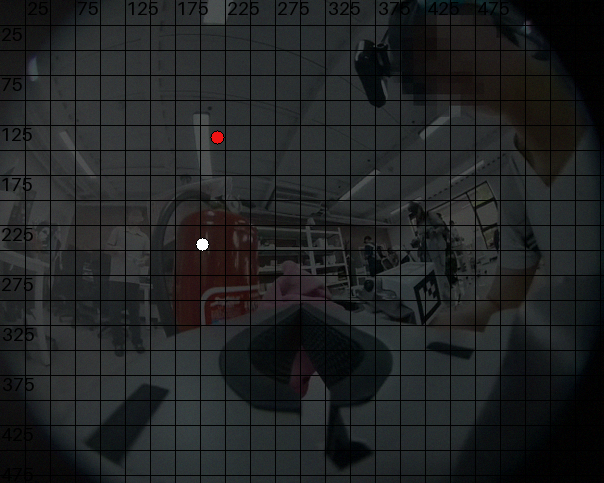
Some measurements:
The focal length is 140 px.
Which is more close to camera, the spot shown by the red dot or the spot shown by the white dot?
spot shown by the white dot
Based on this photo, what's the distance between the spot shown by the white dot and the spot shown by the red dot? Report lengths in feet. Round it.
9
